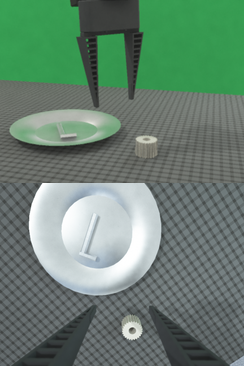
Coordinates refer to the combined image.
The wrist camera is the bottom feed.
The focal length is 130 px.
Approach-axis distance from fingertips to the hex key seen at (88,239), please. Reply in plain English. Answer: That'd be 2.1 in.
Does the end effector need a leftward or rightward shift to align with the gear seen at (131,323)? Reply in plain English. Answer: My answer: right.
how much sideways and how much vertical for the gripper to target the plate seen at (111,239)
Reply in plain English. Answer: Correction is 0.7 in left and 3.3 in up.
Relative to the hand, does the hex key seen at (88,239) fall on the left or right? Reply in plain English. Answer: Pretty sure it's left.
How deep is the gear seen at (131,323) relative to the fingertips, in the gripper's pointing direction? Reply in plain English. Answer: Approximately 1.8 in.
